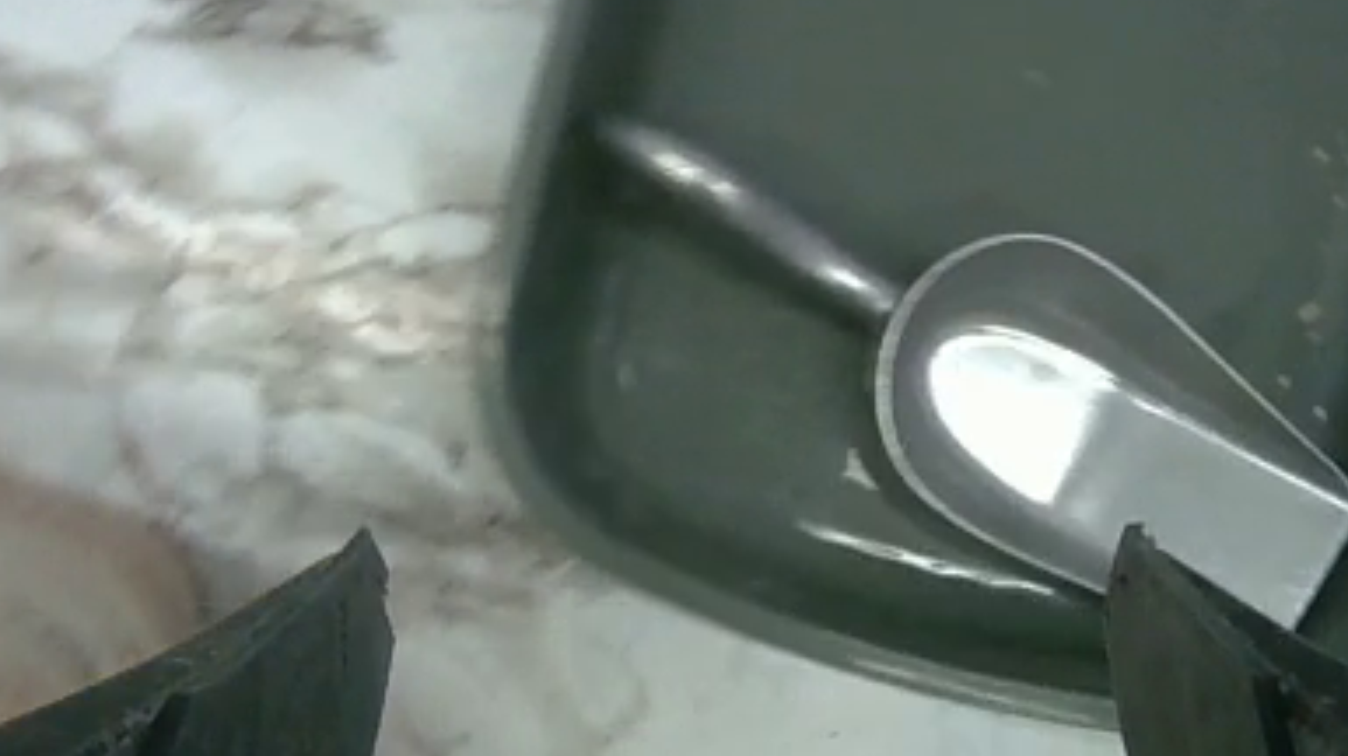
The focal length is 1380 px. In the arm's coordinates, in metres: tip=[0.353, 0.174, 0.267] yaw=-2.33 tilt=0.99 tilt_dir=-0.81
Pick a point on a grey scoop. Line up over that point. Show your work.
Grey scoop: at (1052, 407)
Spot straight below the gripper: (724, 571)
Gap right in the image ≈ 0.095 m
Gap up in the image ≈ 0.045 m
Image right, in the arm's axes = (cos(yaw), sin(yaw)) = (cos(-2.33), sin(-2.33)) = (-0.688, -0.725)
Image up, in the arm's axes = (-sin(yaw), cos(yaw)) = (0.725, -0.688)
Move = gap right * image right + gap up * image up = 0.095 * (-0.688, -0.725) + 0.045 * (0.725, -0.688) = (-0.033, -0.100) m
Target = tip + move = (0.353, 0.174) + (-0.033, -0.100) = (0.320, 0.074) m
Distance to move = sqrt((-0.033)^2 + (-0.100)^2) = 0.105 m
Lined up already (within 0.02 m)? 0.105 >= 0.02, so no
